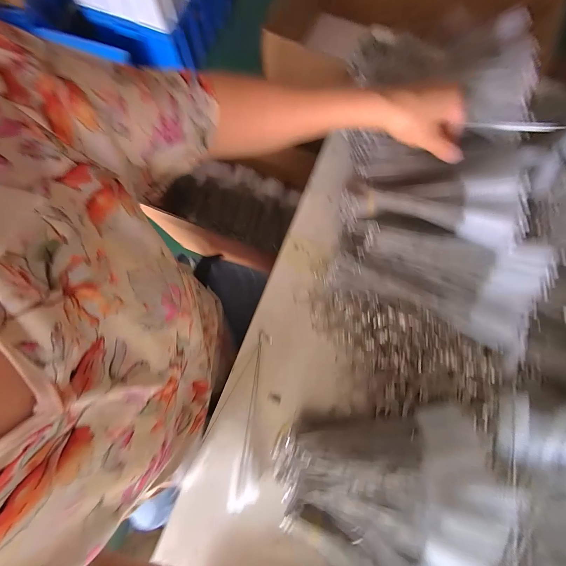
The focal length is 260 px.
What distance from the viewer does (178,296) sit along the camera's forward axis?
24.1cm

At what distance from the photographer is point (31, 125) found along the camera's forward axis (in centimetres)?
15.7

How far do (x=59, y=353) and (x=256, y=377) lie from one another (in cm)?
24.3

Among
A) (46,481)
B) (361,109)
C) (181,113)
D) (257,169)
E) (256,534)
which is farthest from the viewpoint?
(257,169)

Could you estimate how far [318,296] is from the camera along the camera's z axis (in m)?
0.37

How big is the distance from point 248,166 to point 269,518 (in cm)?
84.0

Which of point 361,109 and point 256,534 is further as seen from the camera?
point 256,534

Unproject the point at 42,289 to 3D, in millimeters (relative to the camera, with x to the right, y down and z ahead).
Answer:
(-140, 4, 153)

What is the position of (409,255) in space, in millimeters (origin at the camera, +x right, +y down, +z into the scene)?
(161, -35, 336)

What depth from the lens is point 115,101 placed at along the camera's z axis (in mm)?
202

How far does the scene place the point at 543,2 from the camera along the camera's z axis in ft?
2.12

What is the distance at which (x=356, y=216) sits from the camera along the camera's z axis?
0.36 meters

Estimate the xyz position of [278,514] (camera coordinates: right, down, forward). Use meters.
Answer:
(-0.005, 0.282, 0.320)

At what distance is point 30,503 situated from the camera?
143 mm

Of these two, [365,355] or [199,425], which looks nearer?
[199,425]

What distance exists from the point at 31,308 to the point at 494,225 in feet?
1.36

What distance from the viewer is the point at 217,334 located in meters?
0.36

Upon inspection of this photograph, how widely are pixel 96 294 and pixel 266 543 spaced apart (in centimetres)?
34.9

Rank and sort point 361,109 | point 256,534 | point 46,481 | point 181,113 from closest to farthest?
point 46,481
point 181,113
point 361,109
point 256,534

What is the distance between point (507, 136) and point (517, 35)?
0.18m

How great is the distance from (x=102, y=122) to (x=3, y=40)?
0.06m

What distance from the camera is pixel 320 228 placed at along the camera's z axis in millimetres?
388

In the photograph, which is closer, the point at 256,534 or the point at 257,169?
the point at 256,534
